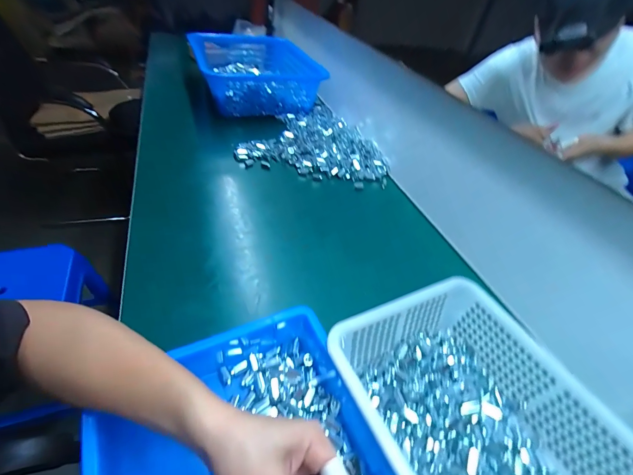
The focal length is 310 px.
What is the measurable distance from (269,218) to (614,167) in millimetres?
1131

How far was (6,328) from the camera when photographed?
0.804 ft

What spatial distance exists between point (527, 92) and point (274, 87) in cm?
76.7

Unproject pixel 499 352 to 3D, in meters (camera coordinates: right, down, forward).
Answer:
(0.230, 0.145, 0.402)

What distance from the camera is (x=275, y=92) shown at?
0.882 meters

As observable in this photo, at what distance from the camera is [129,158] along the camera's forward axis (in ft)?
4.545

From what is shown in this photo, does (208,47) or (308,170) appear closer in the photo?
(308,170)

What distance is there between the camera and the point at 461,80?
39.02 inches

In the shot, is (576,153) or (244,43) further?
(244,43)

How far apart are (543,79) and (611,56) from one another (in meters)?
0.139

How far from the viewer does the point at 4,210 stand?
1474 millimetres

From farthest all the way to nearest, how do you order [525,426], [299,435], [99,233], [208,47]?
[99,233] > [208,47] > [525,426] > [299,435]

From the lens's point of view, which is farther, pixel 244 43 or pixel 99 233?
pixel 99 233

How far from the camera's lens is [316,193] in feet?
2.369

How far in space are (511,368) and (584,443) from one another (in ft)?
0.290

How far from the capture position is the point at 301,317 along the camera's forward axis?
0.388 metres

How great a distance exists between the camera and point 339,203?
733 mm

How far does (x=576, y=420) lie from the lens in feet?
1.120

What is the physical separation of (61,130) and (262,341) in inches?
58.37

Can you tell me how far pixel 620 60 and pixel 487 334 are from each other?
0.914m

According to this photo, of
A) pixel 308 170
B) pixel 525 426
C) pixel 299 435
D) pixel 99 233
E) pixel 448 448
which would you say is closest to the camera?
pixel 299 435

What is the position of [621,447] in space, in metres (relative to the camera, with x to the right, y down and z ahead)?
(0.298, 0.205, 0.314)

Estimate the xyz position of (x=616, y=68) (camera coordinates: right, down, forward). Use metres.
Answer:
(0.786, -0.444, 0.861)
